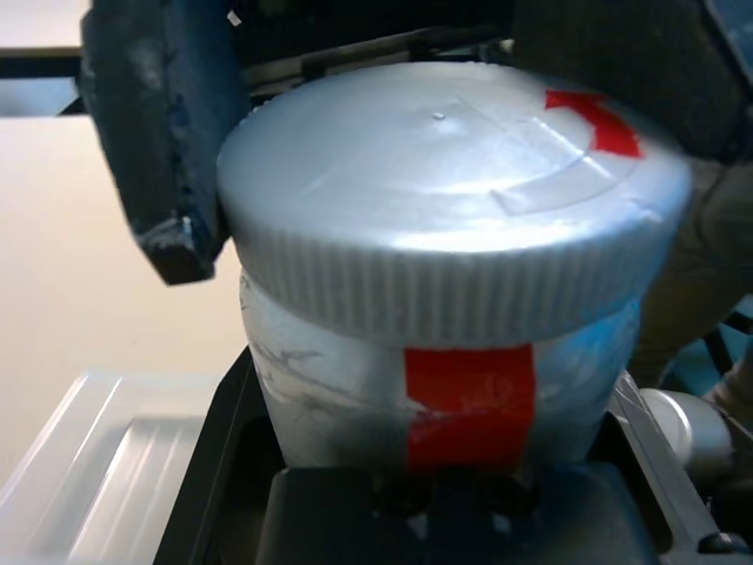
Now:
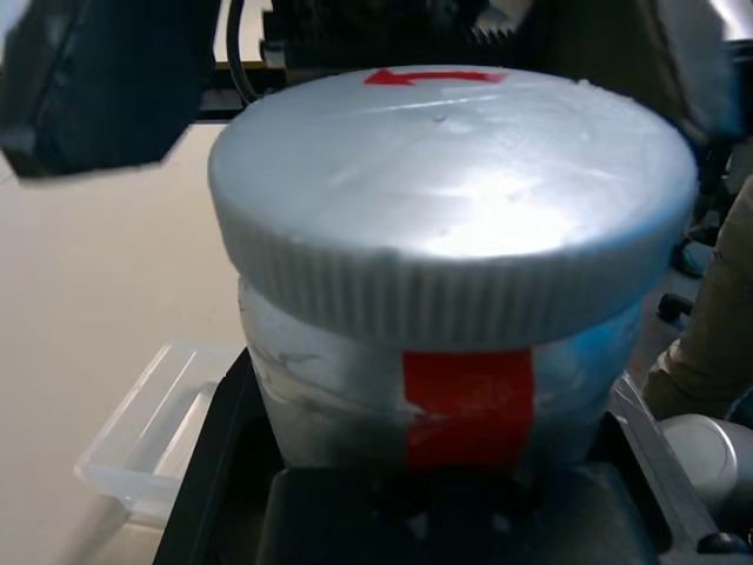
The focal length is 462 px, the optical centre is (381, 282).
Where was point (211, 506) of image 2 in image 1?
on the gripper
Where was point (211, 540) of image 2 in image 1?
on the gripper
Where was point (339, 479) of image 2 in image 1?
on the gripper
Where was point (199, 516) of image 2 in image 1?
on the gripper
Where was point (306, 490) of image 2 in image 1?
on the gripper
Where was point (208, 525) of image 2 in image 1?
on the gripper
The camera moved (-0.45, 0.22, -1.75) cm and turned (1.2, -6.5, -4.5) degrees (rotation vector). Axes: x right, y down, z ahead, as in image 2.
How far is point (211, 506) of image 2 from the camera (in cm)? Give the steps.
Match in image 1: it moves with the camera, so can't triangulate
Depth by eye ≈ 7.0 cm
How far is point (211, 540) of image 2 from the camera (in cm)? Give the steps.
Match in image 1: it moves with the camera, so can't triangulate
Depth by eye ≈ 6.7 cm
